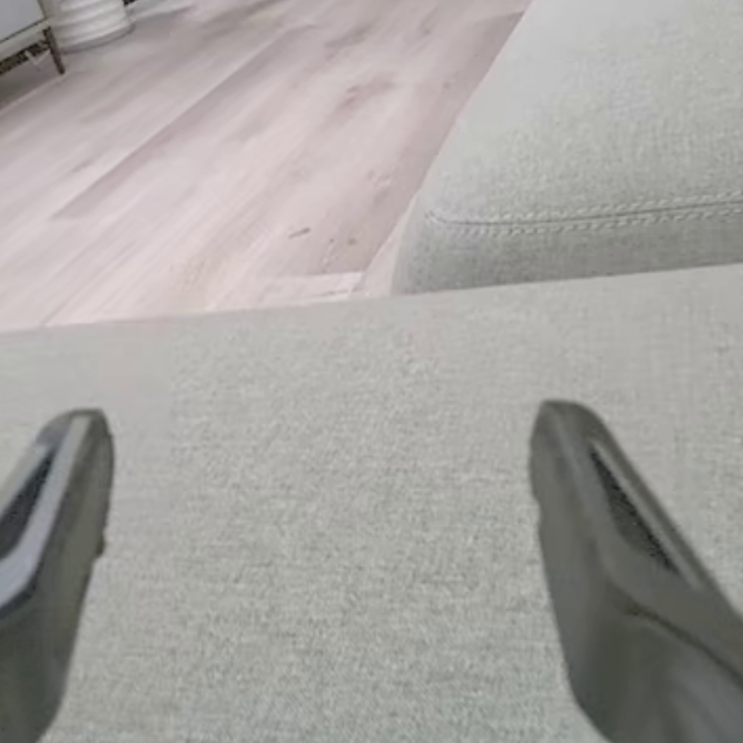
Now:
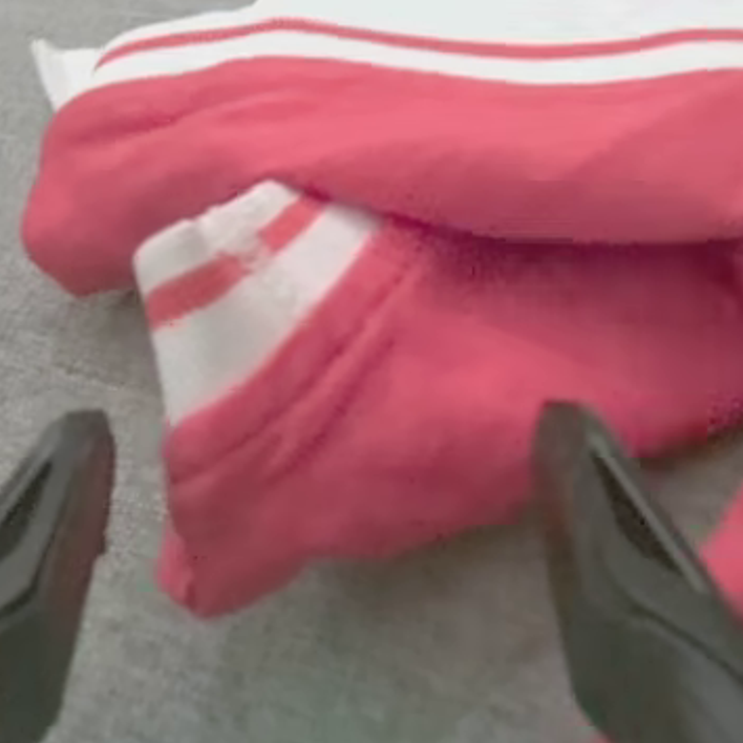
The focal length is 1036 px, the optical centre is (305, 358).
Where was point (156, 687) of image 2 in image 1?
out of view
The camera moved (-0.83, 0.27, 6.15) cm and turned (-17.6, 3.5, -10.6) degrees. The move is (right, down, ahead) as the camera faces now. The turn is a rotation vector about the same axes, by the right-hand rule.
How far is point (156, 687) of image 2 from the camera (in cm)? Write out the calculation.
Match in image 1: out of view, so can't triangulate
Estimated depth ≈ 12.2 cm
